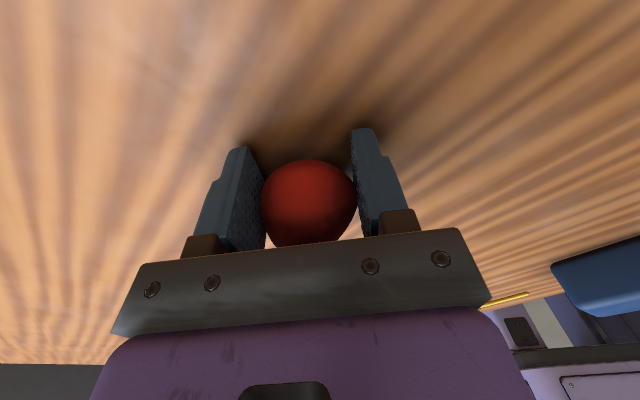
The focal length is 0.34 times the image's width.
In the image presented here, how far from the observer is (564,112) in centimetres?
11.7

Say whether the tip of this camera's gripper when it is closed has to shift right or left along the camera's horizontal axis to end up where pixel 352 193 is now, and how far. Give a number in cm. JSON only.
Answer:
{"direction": "right", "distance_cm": 2.4}

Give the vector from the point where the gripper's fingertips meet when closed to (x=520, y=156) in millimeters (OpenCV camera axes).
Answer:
(123, -7, 8)

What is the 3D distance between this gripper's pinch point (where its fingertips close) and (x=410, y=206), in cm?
8.5

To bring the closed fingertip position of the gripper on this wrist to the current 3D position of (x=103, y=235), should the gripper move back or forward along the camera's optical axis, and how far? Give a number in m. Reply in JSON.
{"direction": "forward", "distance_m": 0.049}

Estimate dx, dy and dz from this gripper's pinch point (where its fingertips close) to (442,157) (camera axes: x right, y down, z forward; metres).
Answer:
(0.077, -0.006, 0.005)

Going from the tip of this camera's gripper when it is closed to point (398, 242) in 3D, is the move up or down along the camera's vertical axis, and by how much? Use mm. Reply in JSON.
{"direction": "down", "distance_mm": 30}

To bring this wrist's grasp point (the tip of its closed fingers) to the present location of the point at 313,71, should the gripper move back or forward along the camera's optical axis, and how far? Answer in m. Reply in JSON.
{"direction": "back", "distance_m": 0.034}

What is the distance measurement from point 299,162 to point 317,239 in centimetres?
3.8

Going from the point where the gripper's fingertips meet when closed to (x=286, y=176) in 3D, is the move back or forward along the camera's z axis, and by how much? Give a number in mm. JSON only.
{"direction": "back", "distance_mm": 19}

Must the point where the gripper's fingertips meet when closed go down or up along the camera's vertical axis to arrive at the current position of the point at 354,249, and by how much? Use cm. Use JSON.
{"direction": "down", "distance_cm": 3.2}

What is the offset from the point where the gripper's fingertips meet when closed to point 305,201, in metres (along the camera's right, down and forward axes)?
(0.001, 0.019, -0.026)

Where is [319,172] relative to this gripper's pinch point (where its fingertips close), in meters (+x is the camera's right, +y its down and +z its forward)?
(0.007, 0.005, -0.019)

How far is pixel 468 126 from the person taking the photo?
0.120 meters

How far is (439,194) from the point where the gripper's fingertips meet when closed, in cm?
9.4

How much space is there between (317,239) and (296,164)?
37 mm

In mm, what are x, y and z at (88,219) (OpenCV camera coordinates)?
(-158, 13, 163)

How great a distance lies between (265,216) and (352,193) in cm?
4.3

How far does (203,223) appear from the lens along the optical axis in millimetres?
89

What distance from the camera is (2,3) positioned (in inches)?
2.99
